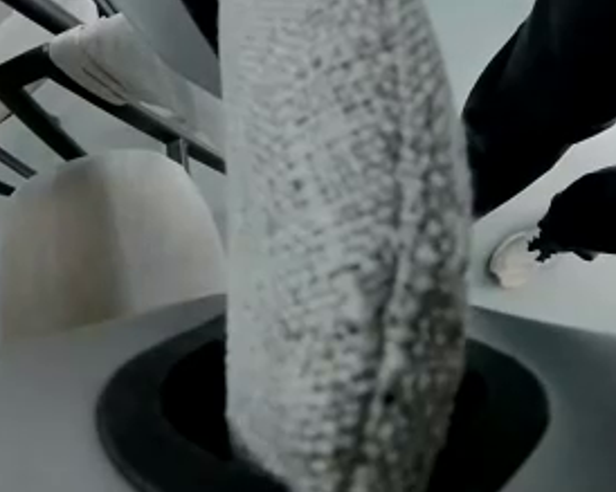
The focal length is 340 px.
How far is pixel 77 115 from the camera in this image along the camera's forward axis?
110.5 centimetres

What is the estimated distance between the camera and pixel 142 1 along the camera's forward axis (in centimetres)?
8.2

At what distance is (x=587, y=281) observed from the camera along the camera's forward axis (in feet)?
2.683

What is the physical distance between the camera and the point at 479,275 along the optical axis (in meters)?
0.878

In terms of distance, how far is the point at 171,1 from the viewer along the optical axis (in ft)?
0.274

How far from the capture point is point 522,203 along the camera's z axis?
88.0 centimetres

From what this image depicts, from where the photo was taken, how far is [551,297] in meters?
0.834

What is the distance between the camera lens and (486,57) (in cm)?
91.8

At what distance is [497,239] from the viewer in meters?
0.882
